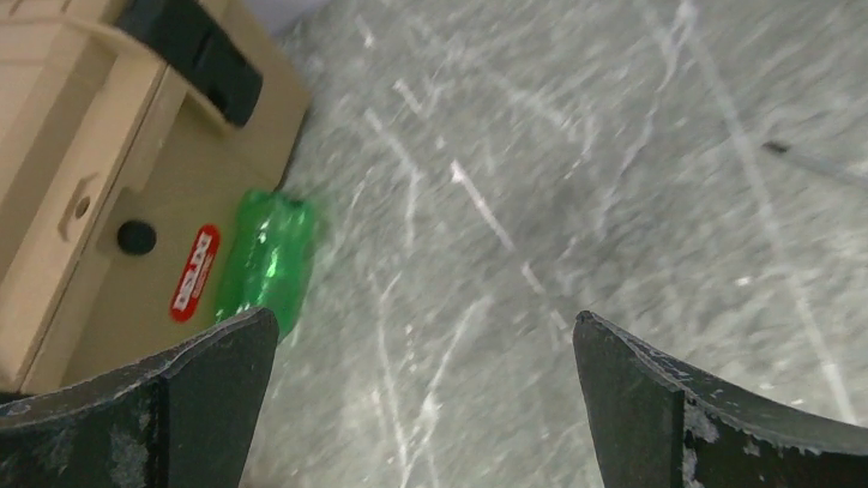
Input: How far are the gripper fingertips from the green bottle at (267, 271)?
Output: 28.8 centimetres
